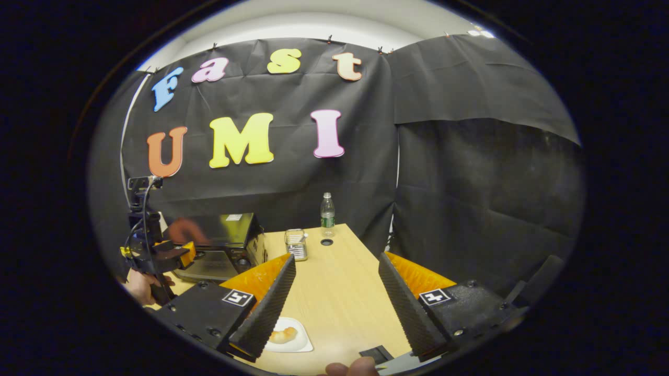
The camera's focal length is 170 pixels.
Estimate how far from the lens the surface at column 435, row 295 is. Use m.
0.062 metres.
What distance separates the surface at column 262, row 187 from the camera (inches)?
32.4 inches.
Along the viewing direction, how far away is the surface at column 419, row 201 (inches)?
35.2 inches.
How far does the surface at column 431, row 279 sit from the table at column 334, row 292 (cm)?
41.6 centimetres.
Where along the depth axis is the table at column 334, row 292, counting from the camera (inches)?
15.8 inches.
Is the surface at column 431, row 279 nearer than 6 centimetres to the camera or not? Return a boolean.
False
